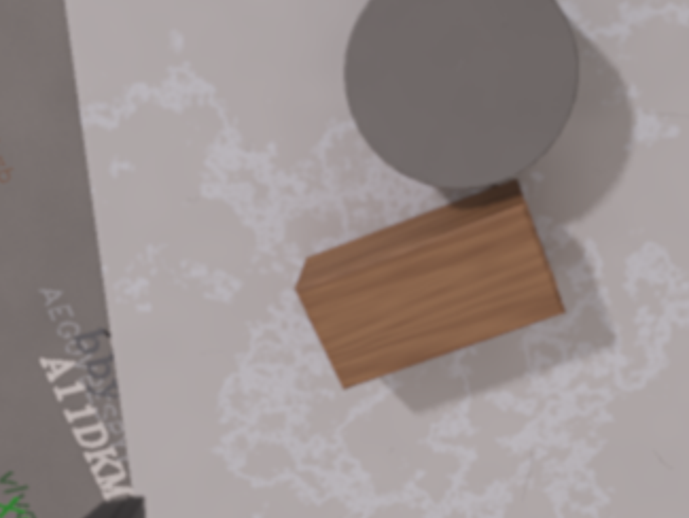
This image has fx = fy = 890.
Q1. left/right distance from the fingertips to point 289,300
Use inches.
A1. left 1.7

Q2. From the gripper's perspective, how far above or below its aim is the cylinder (inches)?
A2. up 2.3

Q3. Need depth of the cylinder from the camera. Use inches. Number only.
A3. 8.0

Q4. how far r the fingers from the block
Use inches. Number only.
A4. 4.1

Q5. How much more must the gripper move forward for its fingers to be level with point 289,300 (inches)? Number only.
A5. 5.2

